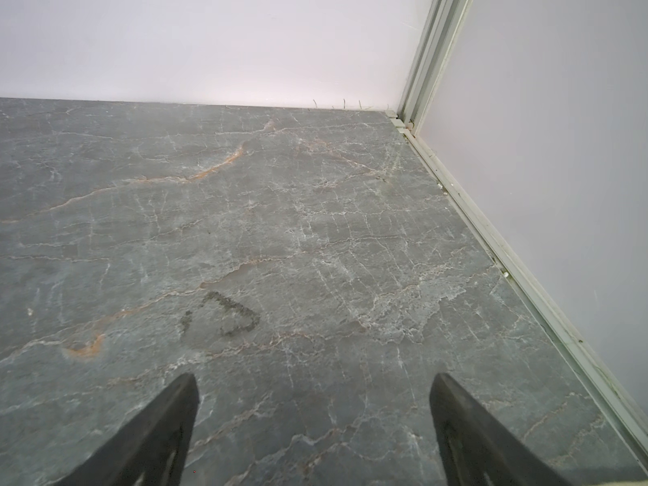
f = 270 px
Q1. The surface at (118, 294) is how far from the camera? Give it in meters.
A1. ~0.179 m

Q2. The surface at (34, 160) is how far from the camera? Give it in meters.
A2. ~0.243 m

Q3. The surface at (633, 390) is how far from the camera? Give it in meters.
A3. ~0.227 m

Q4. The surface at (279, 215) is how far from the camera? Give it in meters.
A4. ~0.248 m

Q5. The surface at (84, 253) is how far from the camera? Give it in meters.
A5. ~0.193 m

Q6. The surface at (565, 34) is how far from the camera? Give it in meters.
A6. ~0.249 m

